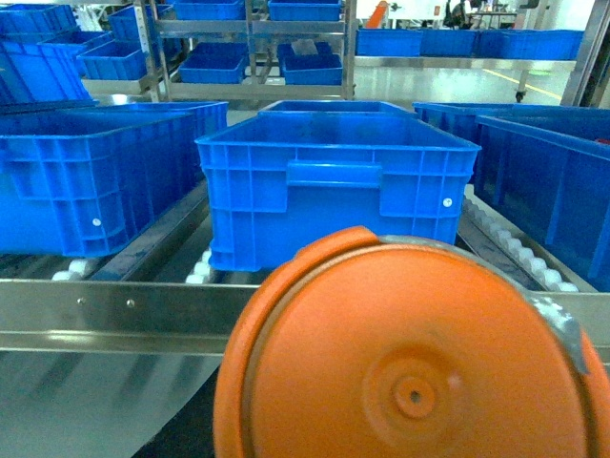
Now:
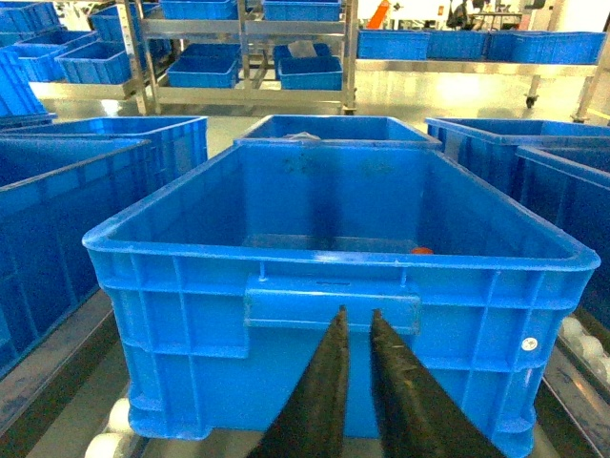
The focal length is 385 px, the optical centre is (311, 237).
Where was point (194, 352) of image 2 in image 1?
[255, 209]
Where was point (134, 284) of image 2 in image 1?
[224, 166]
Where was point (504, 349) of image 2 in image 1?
[432, 204]
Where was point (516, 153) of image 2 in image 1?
[475, 120]
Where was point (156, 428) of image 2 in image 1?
[228, 265]
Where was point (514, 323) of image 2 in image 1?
[436, 188]
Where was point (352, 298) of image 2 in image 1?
[345, 167]
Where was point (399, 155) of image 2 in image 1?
[385, 121]
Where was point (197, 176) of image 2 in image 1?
[240, 127]
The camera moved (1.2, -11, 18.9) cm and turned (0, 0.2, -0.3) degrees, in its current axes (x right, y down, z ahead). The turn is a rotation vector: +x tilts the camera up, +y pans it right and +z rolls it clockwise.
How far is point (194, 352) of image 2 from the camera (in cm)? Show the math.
In image 1: (255, 209)
Lens distortion: small
Corrected for the turn = (255, 209) rotated by (0, -0.2, 0.3) degrees = (254, 209)
Shift in y = 209 - 352 = -143 px
Pixels from centre = 209 - 237 = -28 px
Depth = (focal length * move down - pixels from centre * move ahead) / shift = (385 * (-11) - (-28) * 18.9) / (-143) = (-4235 - (-529.2)) / (-143) = -3705.8 / (-143) = 25.9 cm
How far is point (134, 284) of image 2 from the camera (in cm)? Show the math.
In image 1: (224, 166)
Lens distortion: small
Corrected for the turn = (224, 166) rotated by (0, -0.2, 0.3) degrees = (223, 165)
Shift in y = 165 - 284 = -119 px
Pixels from centre = 165 - 237 = -72 px
Depth = (focal length * move down - pixels from centre * move ahead) / shift = (385 * (-11) - (-72) * 18.9) / (-119) = (-4235 - (-1360.8)) / (-119) = -2874.2 / (-119) = 24.2 cm
